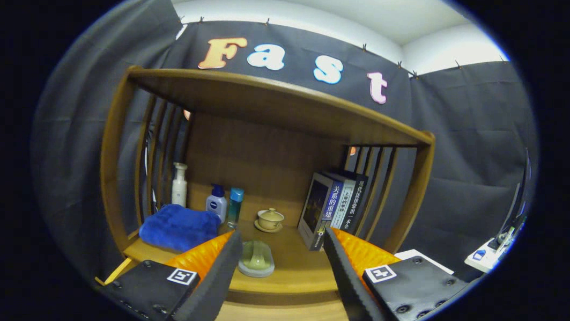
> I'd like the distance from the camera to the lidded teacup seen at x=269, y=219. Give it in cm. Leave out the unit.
49.3
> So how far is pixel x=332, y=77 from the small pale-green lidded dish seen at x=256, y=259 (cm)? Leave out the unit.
126.2
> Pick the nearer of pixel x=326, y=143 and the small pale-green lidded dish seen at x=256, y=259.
small pale-green lidded dish seen at x=256, y=259
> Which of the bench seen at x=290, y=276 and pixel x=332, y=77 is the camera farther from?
pixel x=332, y=77
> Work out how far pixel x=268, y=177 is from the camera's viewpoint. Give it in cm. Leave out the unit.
56.9
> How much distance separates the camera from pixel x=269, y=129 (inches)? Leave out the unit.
22.0
